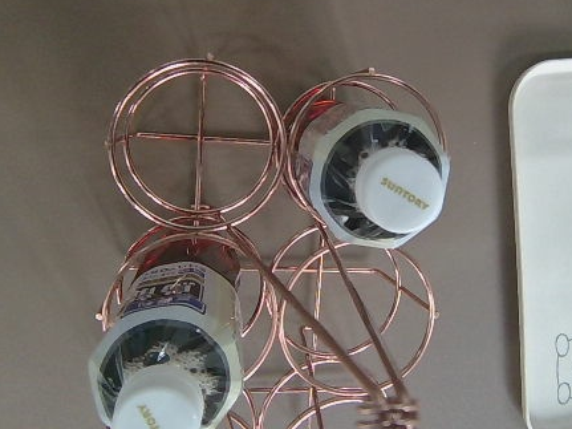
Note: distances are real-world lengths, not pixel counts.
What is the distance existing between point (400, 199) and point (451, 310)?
10.78 inches

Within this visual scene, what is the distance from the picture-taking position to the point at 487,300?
47.3 centimetres

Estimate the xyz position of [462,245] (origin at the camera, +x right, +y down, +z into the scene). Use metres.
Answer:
(0.134, 0.023, 0.462)

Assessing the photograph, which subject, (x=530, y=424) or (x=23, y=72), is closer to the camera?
(x=23, y=72)

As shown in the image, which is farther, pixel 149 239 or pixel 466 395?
pixel 466 395

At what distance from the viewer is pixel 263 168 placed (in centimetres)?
43.1

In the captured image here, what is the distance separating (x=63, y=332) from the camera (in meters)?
0.428

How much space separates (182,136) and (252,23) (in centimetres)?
9.0

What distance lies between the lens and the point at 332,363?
461mm

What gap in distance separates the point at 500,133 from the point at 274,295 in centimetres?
20.8

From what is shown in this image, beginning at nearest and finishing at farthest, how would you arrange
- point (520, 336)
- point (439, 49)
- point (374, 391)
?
point (374, 391)
point (439, 49)
point (520, 336)

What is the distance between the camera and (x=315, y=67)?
0.425 metres

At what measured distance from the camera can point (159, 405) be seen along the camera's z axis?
0.724 feet

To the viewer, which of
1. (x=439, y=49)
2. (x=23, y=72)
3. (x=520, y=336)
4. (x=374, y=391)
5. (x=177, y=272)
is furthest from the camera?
(x=520, y=336)

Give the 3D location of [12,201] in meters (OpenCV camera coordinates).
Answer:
(-0.174, -0.009, 0.410)

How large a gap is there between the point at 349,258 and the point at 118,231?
161mm

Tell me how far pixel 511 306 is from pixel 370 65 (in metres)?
0.217

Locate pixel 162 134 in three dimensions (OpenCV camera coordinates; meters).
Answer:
(-0.082, -0.053, 0.416)

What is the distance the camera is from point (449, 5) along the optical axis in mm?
432

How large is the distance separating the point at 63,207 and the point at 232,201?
0.109 meters

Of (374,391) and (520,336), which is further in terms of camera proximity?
(520,336)

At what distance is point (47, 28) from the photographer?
15.62 inches

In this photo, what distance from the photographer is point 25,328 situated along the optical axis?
1.390 ft
